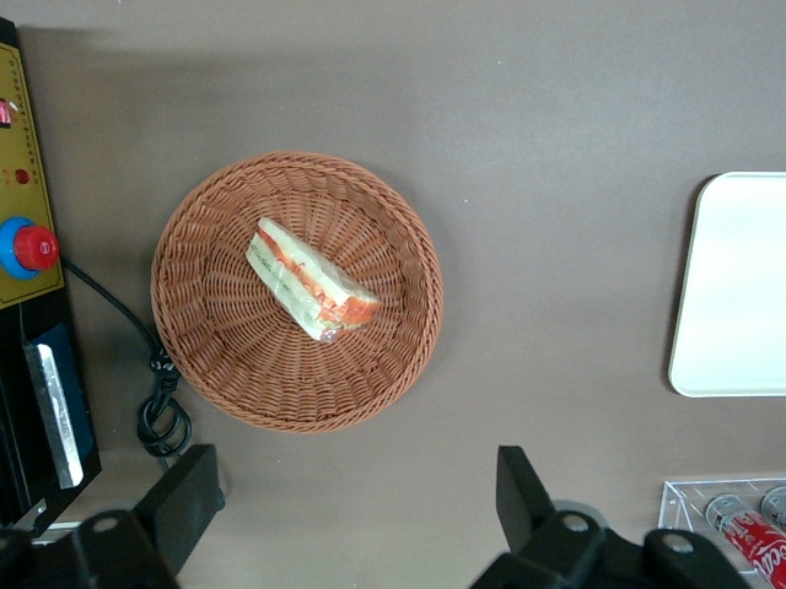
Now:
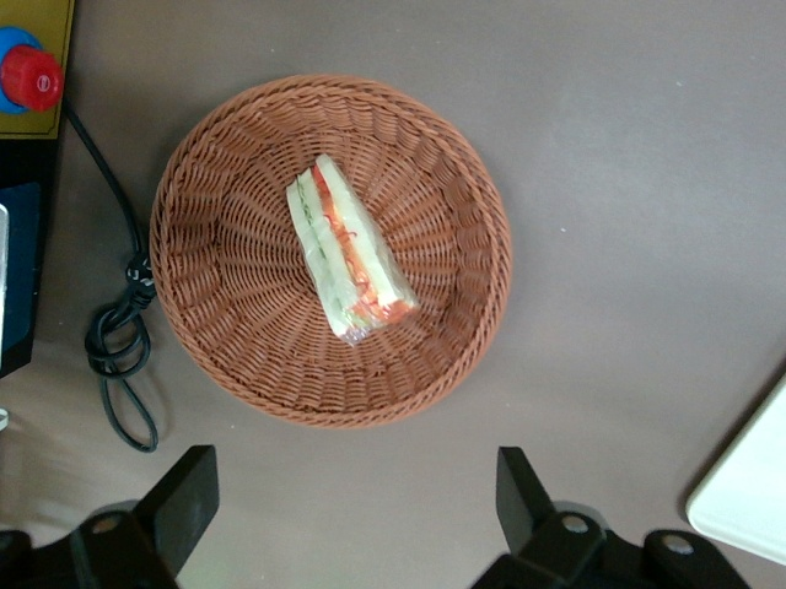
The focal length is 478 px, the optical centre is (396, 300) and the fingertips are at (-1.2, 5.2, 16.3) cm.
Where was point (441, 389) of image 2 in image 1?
[422, 359]
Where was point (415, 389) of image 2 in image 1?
[403, 367]
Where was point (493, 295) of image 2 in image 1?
[427, 269]
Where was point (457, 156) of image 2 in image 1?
[356, 179]
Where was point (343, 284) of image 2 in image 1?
[305, 300]
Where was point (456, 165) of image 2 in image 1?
[358, 186]
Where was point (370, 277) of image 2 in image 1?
[323, 288]
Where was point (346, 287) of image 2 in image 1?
[309, 301]
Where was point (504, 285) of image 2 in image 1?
[433, 259]
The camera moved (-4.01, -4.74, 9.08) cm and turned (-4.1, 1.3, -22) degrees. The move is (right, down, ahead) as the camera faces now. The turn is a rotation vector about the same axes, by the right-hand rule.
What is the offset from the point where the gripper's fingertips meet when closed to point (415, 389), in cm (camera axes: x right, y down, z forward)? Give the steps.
Same point in image 1: (403, 367)
Lens distortion: small
With the camera's turn undone = (403, 367) rotated by (4.1, -1.3, 22) degrees = (373, 329)
Parallax in y = 329 - 389 = -60 px
Pixels from centre = 329 - 300 = 29 px
Depth = (focal length * move down - pixels from centre * move ahead) / parallax = (478 * (-4.74) - 29 * 9.08) / (-60) = (-2265.72 - 263.32) / (-60) = -2529.04 / (-60) = 42.2 cm
Right of the camera = (x - centre x) * depth / focal length = (415 - 396) * 42.2 / 478 = 1.7 cm
Down from the camera = (y - centre y) * depth / focal length = (389 - 300) * 42.2 / 478 = 7.9 cm
From the fingertips = (right, down, depth) - fingertips = (1.7, 7.9, 42.2) - (-1.2, 5.2, 16.3) = (2.9, 2.7, 25.9) cm
If I closed now, would that point be between the fingertips? no
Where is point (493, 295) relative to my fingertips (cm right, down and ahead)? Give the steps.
Same point in image 1: (427, 269)
Lens distortion: small
With the camera's turn undone = (427, 269) rotated by (4.1, -1.3, 22) degrees = (432, 247)
Parallax in x = 432 - 493 = -61 px
Pixels from centre = 432 - 396 = 36 px
Depth = (focal length * move right - pixels from centre * move ahead) / parallax = (478 * (-4.01) - 36 * 9.08) / (-61) = (-1916.78 - 326.88) / (-61) = -2243.66 / (-61) = 36.8 cm
Right of the camera = (x - centre x) * depth / focal length = (493 - 396) * 36.8 / 478 = 7.5 cm
Down from the camera = (y - centre y) * depth / focal length = (295 - 300) * 36.8 / 478 = -0.4 cm
From the fingertips = (right, down, depth) - fingertips = (7.5, -0.4, 36.8) - (-1.2, 5.2, 16.3) = (8.7, -5.6, 20.5) cm
If I closed now, would that point be between the fingertips? no
